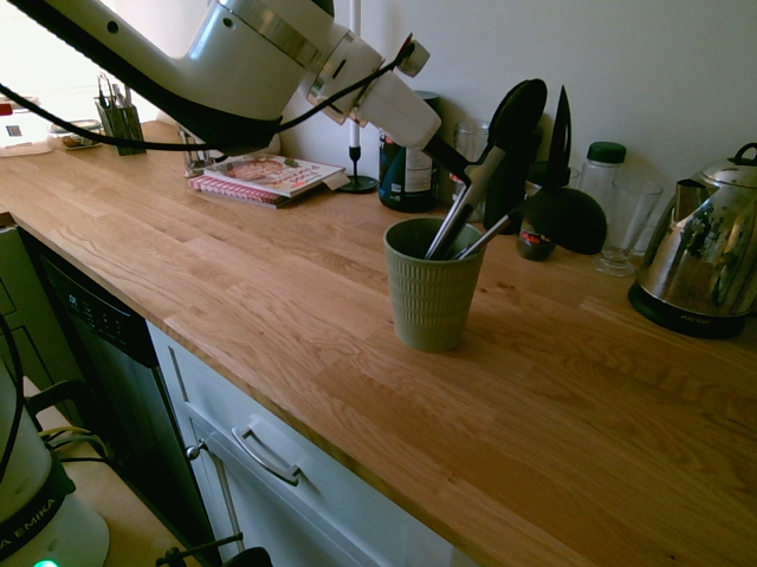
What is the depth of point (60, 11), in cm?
31.4
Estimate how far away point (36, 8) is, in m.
0.31
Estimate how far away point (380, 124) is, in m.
0.44
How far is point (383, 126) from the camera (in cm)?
44.1
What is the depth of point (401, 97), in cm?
43.2
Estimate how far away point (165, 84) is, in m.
0.37
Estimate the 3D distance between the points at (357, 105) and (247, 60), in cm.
10.8
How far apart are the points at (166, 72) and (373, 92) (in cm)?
17.8
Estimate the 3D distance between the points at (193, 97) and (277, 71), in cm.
7.4
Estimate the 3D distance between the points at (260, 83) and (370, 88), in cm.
10.3
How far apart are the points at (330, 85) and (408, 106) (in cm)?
9.1
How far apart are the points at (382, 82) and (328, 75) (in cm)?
7.3
